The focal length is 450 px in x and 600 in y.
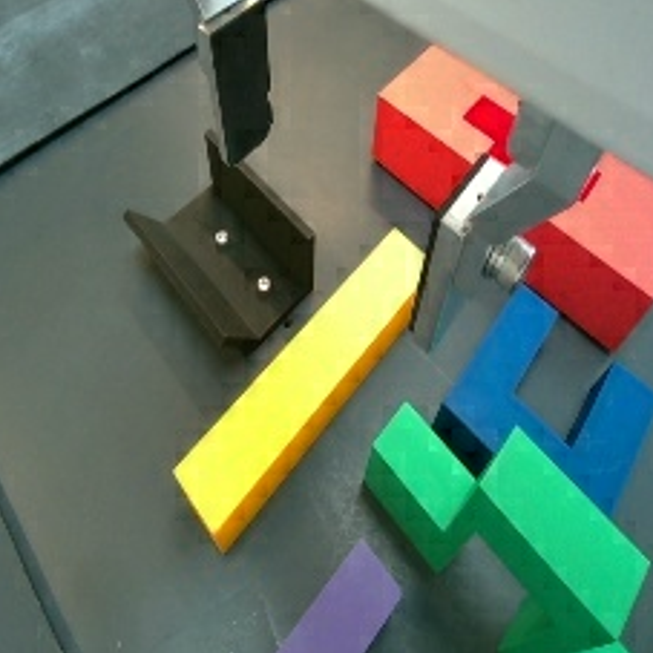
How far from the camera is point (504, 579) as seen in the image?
0.272m

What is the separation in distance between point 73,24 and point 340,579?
0.443 meters

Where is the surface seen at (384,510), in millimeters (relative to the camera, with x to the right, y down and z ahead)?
(36, 87, 286)

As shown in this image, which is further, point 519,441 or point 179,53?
point 179,53

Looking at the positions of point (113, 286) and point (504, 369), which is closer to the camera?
point (504, 369)

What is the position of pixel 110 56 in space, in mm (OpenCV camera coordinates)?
(-216, -203, 432)

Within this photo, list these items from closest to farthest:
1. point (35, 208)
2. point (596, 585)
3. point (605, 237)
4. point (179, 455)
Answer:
point (596, 585) → point (179, 455) → point (605, 237) → point (35, 208)

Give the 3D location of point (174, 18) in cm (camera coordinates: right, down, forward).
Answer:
(-16.3, -24.8, 46.5)

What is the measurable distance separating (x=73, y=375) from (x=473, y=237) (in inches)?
11.74

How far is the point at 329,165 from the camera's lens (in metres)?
0.415

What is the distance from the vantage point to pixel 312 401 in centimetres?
27.3

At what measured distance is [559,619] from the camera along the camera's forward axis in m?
0.192

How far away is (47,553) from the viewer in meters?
0.263

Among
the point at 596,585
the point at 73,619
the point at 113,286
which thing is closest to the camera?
the point at 596,585

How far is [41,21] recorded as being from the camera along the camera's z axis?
399 millimetres

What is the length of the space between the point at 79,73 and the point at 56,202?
0.109 m

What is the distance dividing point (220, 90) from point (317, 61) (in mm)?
390

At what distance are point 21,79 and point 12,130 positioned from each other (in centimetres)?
3.7

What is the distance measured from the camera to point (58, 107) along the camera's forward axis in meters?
0.408

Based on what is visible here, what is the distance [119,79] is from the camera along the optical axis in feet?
1.433

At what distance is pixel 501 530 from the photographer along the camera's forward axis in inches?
7.62

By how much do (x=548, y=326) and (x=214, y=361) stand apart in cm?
23.4

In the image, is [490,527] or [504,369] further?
[504,369]
